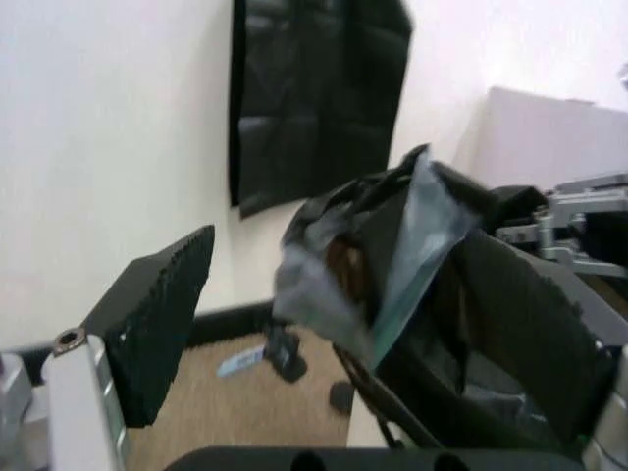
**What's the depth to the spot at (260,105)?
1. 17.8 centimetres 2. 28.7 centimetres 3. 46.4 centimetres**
3

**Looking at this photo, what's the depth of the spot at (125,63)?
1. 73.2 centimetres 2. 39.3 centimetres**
2

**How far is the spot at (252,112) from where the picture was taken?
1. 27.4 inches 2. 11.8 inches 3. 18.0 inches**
3

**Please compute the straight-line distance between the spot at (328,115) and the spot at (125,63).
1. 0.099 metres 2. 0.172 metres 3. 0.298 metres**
3

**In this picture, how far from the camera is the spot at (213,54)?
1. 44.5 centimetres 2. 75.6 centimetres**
1

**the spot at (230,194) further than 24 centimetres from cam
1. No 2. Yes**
2

